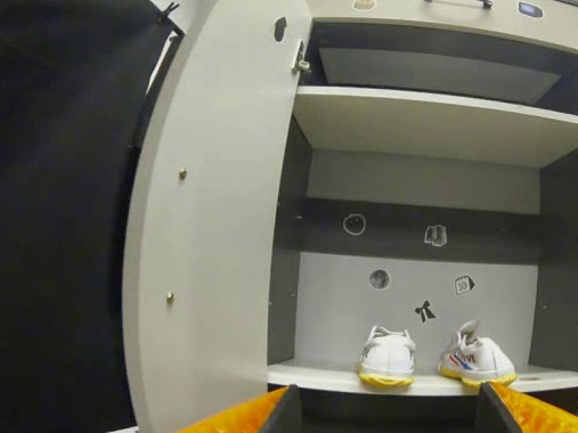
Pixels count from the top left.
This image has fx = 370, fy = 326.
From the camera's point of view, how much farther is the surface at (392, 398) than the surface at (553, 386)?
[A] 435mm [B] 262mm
[B]
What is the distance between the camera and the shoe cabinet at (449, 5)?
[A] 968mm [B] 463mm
[B]
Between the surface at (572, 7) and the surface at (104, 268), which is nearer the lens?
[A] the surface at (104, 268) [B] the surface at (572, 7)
[B]
